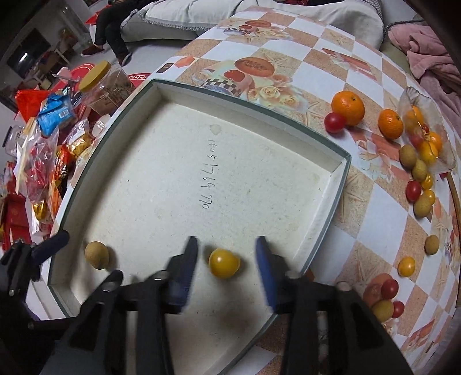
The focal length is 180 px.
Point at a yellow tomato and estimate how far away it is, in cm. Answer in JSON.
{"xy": [224, 263], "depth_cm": 11.5}
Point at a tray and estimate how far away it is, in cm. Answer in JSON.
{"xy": [340, 172], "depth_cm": 11.6}
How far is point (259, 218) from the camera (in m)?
0.14
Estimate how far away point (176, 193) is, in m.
0.15
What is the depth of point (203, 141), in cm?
15.9
